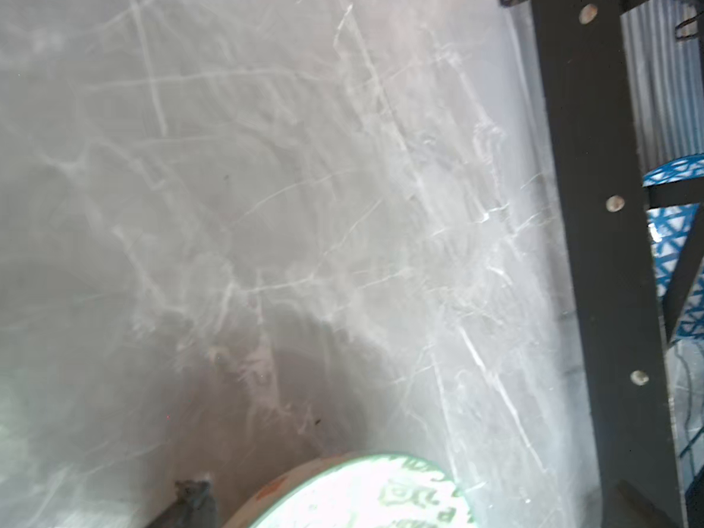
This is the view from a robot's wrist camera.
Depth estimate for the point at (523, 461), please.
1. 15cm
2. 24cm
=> 2
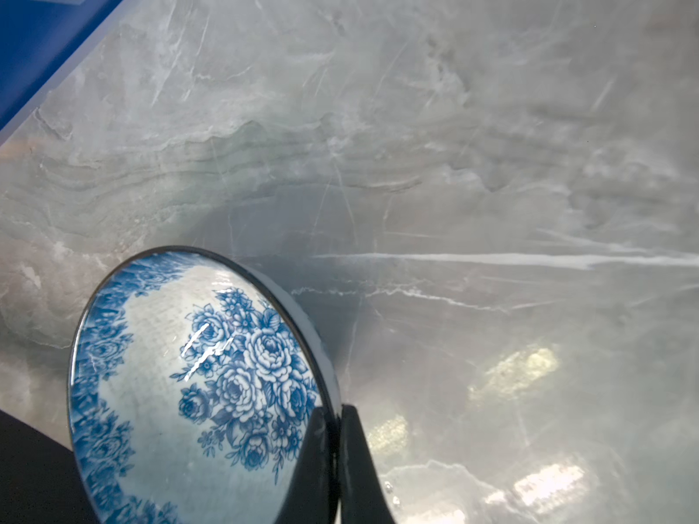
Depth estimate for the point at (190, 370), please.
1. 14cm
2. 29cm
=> 1
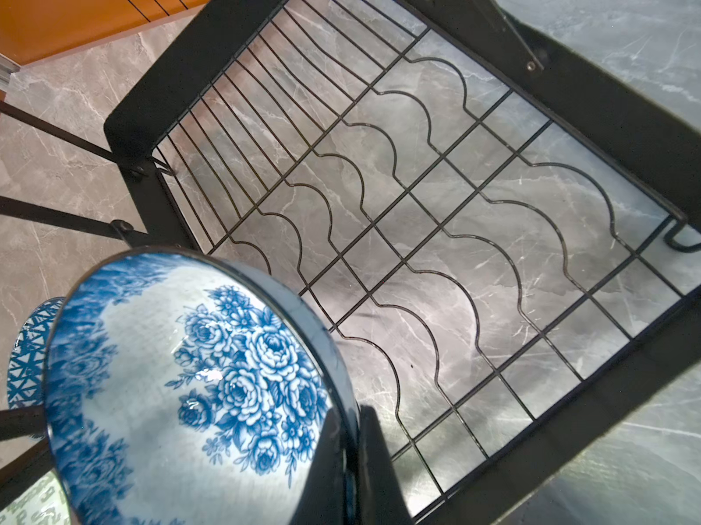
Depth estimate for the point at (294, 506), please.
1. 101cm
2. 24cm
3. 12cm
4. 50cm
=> 3
